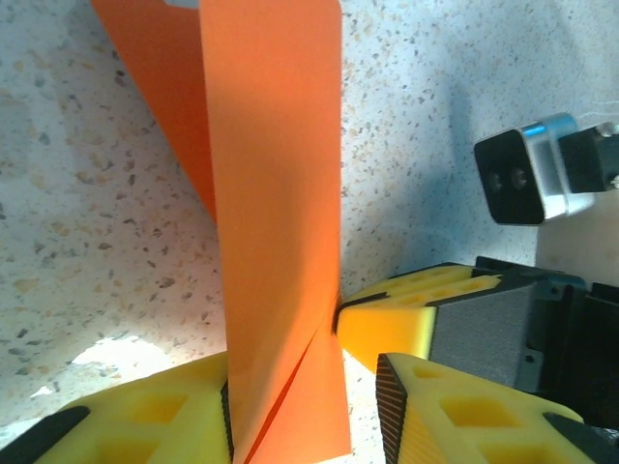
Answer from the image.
Looking through the camera, the creased bright orange paper sheet at (156,36) is about 0.094m away.
Relative to where the jaws point in the wrist view, the creased bright orange paper sheet at (156,36) is 0.074m up.
The off-center distance of the creased bright orange paper sheet at (156,36) from the gripper centerline is 0.041m to the left.
